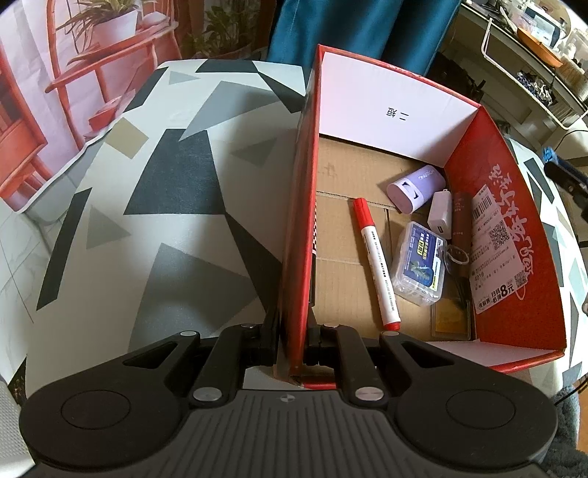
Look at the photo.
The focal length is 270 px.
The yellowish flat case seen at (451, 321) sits 249 millimetres from the camera.
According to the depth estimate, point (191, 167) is 297 millimetres from the camera.
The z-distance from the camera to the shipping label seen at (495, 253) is 231 millimetres.
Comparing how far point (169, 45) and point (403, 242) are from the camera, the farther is point (169, 45).
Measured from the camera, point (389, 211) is 308 millimetres away.
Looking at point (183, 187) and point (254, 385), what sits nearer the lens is point (254, 385).
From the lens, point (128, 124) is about 317 millimetres away.
